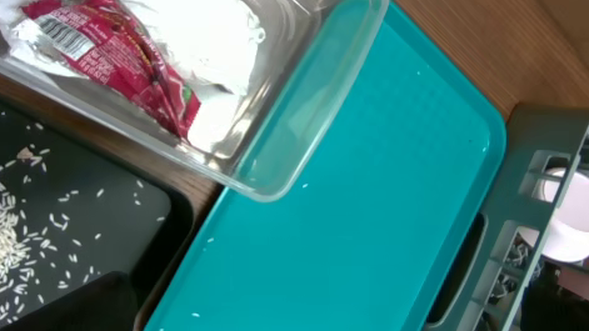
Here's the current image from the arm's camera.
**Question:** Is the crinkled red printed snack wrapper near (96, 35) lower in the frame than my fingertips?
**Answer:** No

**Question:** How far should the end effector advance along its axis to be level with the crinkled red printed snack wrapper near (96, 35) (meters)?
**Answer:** Approx. 0.187 meters

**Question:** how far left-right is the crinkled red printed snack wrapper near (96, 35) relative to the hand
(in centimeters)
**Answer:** Left 14.6 centimeters

